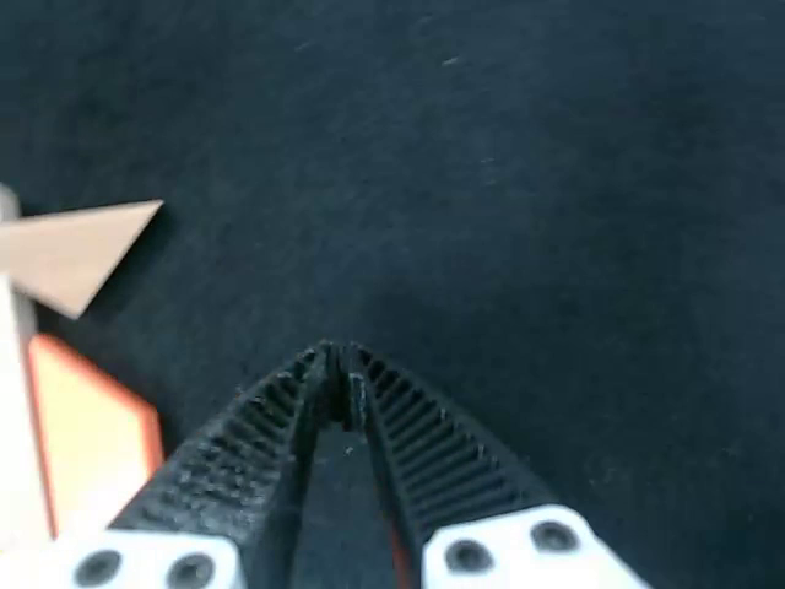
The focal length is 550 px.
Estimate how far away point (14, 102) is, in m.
0.156
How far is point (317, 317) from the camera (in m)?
0.151
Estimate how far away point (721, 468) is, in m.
0.150
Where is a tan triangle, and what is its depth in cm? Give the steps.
Pixel: (74, 252)
Edge pixels: (77, 210), (90, 303)
Apparent size = sqrt((90 - 77)^2 + (303 - 210)^2) = 94 px
True size ≈ 2.6 cm
Depth = focal length * true size / apparent size = 550 * 2.6 / 94 = 15.2 cm
